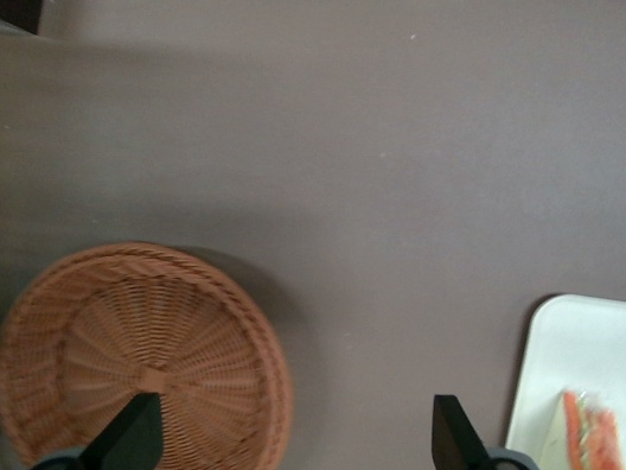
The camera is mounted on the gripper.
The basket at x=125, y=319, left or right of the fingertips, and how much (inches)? Around 7.9 inches left.
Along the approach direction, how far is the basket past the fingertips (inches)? Approx. 11.7 inches.
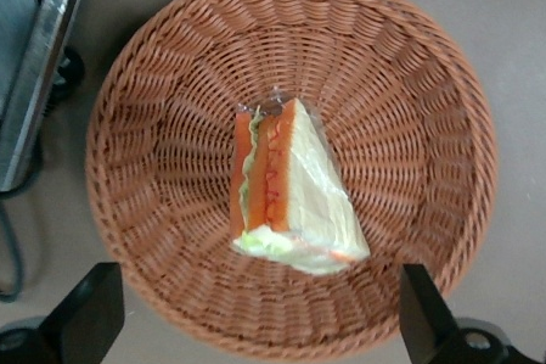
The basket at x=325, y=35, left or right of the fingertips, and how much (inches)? Around 1.3 inches right.
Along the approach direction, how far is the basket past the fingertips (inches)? Approx. 8.3 inches.
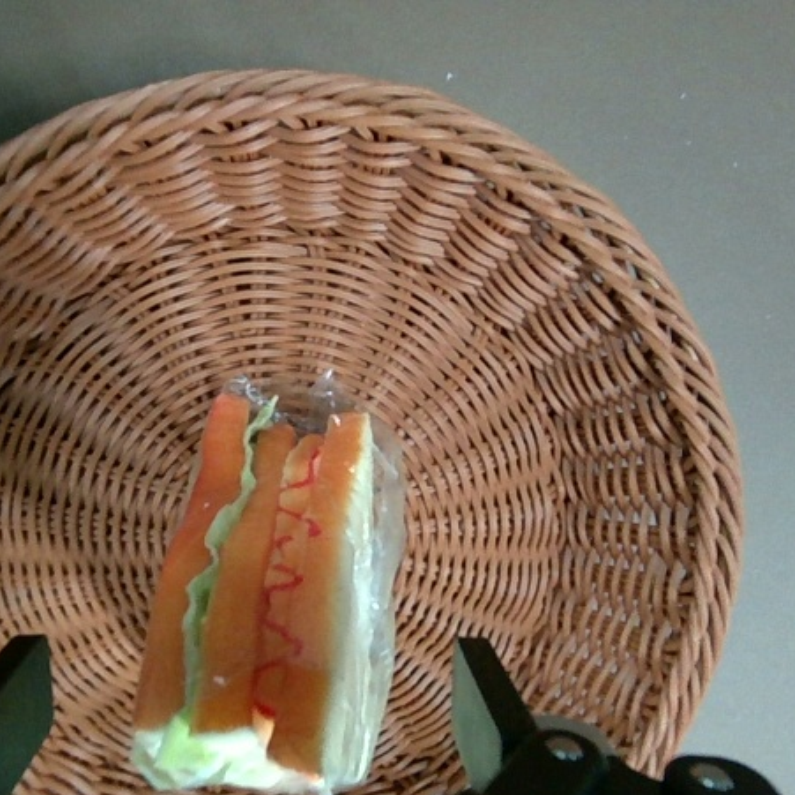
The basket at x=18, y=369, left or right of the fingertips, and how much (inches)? Around 3.4 inches left.
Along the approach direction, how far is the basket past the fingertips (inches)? Approx. 3.2 inches.
